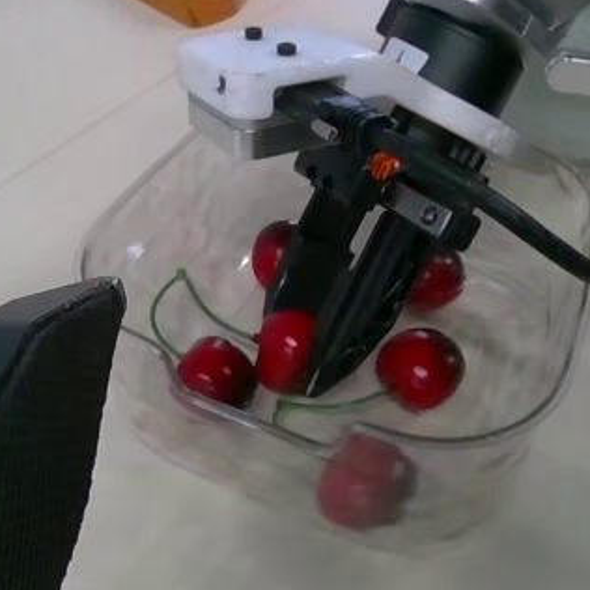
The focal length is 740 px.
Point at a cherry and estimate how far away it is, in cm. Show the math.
Pixel: (421, 363)
Edge pixels: (392, 337), (451, 397)
Size in the image = √((451 − 392)² + (397 − 337)²) = 84 px
True size ≈ 3.0 cm
Distance from the camera = focal length × true size ÷ size in the image = 740 × 3.0 ÷ 84 = 26.4 cm
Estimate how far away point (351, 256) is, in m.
0.27
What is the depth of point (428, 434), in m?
0.27
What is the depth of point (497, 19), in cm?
22.6
